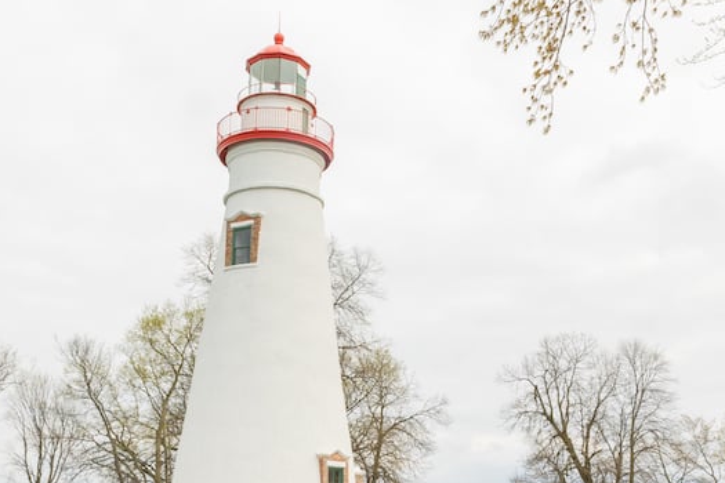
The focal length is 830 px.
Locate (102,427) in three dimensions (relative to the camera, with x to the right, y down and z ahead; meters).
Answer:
(-10.84, 7.80, 34.90)

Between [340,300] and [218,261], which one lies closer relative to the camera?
[218,261]

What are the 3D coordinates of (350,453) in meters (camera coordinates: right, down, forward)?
(-0.32, 5.57, 21.51)

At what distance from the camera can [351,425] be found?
31.6 metres

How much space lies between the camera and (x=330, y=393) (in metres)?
21.4

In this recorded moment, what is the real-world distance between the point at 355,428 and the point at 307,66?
565 inches

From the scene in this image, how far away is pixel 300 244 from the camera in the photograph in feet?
72.3

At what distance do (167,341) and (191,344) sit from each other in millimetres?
1058

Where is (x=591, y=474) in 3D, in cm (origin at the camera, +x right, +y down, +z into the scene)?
(1074, 1091, 3780)

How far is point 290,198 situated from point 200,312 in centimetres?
1196

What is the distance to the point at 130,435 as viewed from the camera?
33.5 metres

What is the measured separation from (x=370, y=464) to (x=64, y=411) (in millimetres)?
16073

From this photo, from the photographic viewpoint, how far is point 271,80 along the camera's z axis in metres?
23.8

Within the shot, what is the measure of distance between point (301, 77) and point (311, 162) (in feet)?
8.89

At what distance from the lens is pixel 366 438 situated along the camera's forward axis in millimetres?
31684

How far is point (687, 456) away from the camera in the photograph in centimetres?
3916

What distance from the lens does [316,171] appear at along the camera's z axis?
23193 mm

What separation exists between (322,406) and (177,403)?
13.8 metres

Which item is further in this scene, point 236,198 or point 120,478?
point 120,478

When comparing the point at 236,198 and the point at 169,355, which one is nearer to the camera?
the point at 236,198

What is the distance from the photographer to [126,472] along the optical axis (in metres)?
34.9
